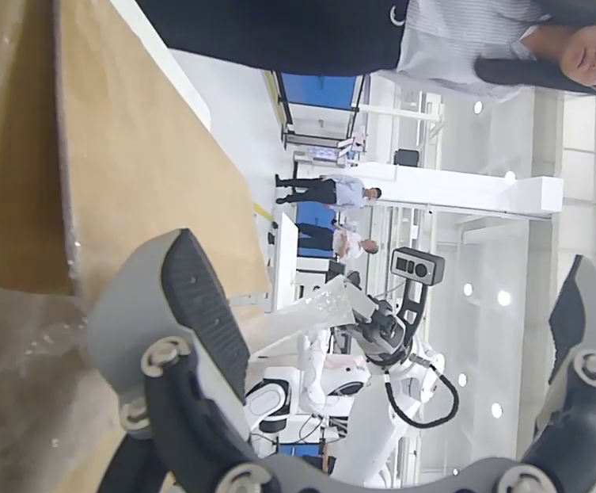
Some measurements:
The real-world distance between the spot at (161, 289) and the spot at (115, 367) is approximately 1.9 cm.
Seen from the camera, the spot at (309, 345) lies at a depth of 196.2 cm.
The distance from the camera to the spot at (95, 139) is 14.2 cm.
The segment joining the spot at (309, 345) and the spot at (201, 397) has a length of 193.9 cm.
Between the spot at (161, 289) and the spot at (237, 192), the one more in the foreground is the spot at (161, 289).
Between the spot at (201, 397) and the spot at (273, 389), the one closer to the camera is the spot at (201, 397).
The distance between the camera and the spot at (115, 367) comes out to 9.1 cm.
